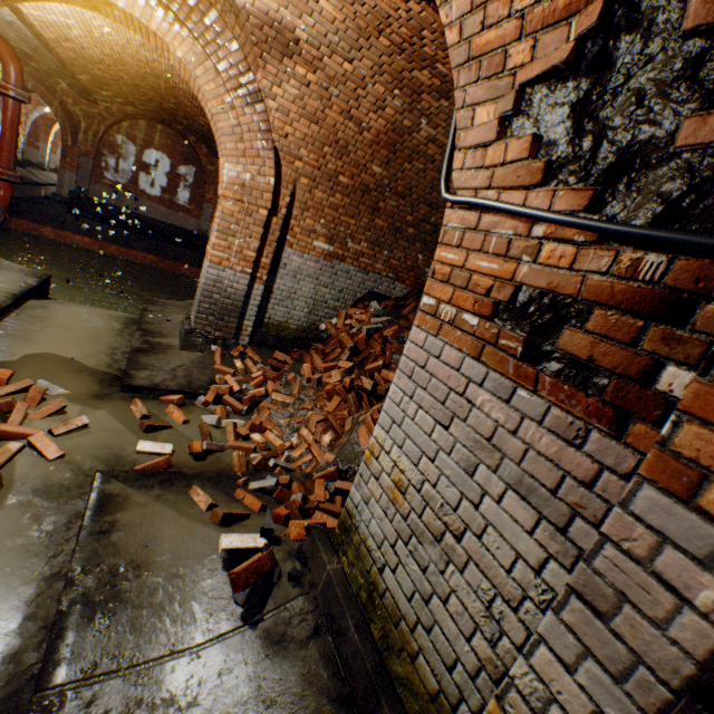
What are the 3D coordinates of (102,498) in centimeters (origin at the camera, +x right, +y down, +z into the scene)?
(-200, 111, 281)

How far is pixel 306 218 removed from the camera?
5949 millimetres

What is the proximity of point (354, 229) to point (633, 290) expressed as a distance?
225 inches

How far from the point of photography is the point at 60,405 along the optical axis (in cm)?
368

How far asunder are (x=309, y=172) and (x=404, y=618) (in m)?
5.72

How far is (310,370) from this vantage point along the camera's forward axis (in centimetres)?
533

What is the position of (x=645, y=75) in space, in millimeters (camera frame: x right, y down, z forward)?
(885, -865, 1096)

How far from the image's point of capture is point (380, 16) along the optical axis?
3.48 metres

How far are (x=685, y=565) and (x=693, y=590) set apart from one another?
0.16 feet

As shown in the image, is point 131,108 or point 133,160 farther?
point 133,160

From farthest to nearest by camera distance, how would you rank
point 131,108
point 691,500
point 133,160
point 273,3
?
1. point 133,160
2. point 131,108
3. point 273,3
4. point 691,500

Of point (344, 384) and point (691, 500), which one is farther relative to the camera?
point (344, 384)

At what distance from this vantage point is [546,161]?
1.36 metres

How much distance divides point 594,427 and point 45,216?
1911 centimetres

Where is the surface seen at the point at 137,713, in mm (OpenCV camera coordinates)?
(-1064, 1731, 1733)

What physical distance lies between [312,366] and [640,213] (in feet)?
15.8

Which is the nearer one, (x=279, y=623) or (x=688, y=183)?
(x=688, y=183)

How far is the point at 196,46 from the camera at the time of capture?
14.7ft

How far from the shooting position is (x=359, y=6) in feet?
11.3

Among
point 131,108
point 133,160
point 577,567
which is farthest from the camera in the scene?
point 133,160

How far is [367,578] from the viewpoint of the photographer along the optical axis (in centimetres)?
205

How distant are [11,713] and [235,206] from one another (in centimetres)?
542

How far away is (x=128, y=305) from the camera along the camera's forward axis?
53.8 feet
